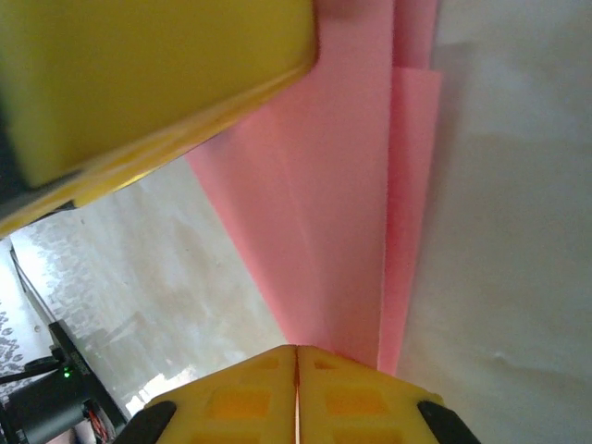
Tell me the distance from the viewpoint to the spot at pixel (425, 218). (Unit: metres)

0.067

which is deeper the spot at pixel (82, 385) or the spot at pixel (341, 19)

spot at pixel (82, 385)

What is the depth value of the spot at pixel (245, 215)? (Unit: metres)

0.094

The spot at pixel (425, 218) is how far from the spot at pixel (341, 19)? (Unit: metres)

0.038

What is the depth value of the spot at pixel (414, 241)? (Unit: metres)

0.068

For this image, determine the depth of the spot at pixel (233, 199). (Unit: metres)

0.096

Could you estimate how far the spot at pixel (347, 383) is from the camera? (Unit: metres)

0.070

